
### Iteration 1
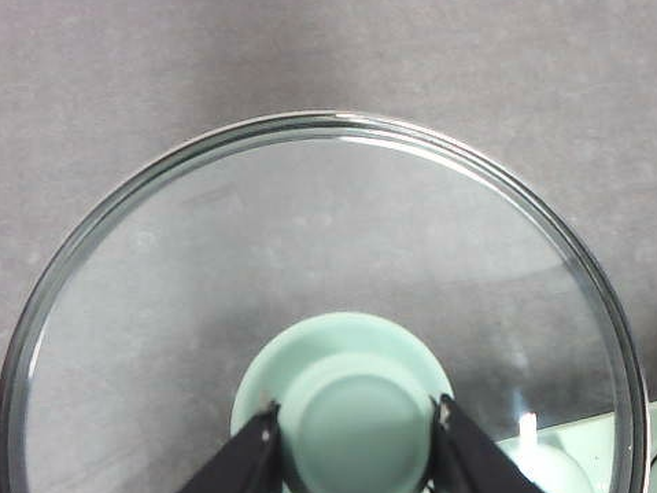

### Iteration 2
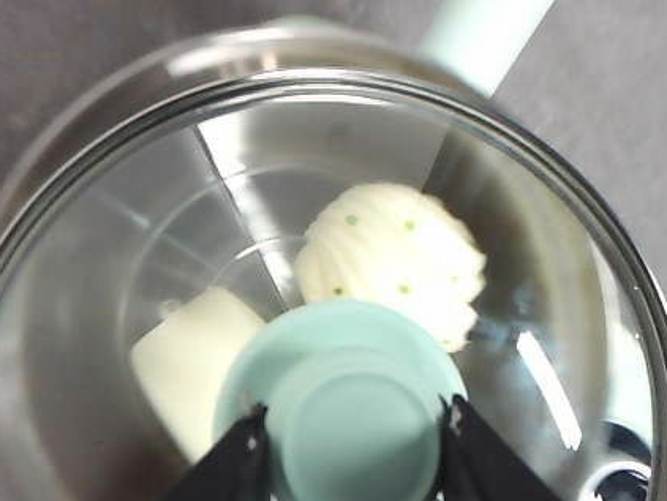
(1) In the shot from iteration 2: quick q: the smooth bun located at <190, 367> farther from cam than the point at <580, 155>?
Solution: Nope.
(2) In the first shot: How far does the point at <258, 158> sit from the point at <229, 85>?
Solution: They're about 0.300 m apart.
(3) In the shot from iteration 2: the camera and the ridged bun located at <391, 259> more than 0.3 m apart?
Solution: Nope.
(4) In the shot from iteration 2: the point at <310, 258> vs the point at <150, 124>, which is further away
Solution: It would be the point at <310, 258>.
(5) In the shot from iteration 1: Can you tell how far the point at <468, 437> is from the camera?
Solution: I'd say 0.099 m.
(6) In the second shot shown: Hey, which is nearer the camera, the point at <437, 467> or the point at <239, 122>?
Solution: That would be the point at <437, 467>.
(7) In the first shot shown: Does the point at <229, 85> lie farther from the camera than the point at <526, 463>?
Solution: Yep.
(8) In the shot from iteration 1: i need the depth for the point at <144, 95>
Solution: Maybe 0.437 m.
